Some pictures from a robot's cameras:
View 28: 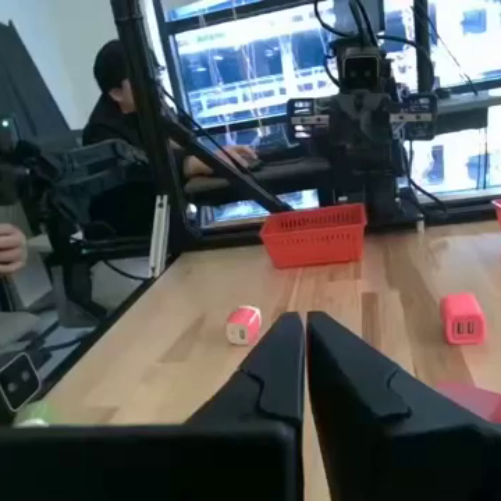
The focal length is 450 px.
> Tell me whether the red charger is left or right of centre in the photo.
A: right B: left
A
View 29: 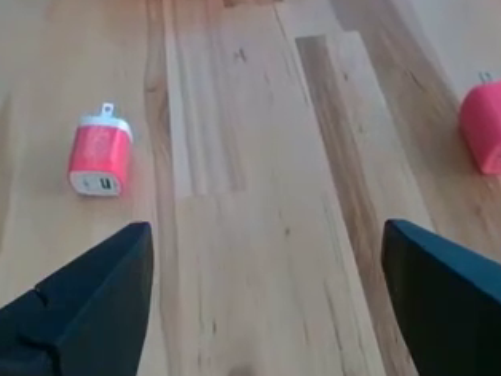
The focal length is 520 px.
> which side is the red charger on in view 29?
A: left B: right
A
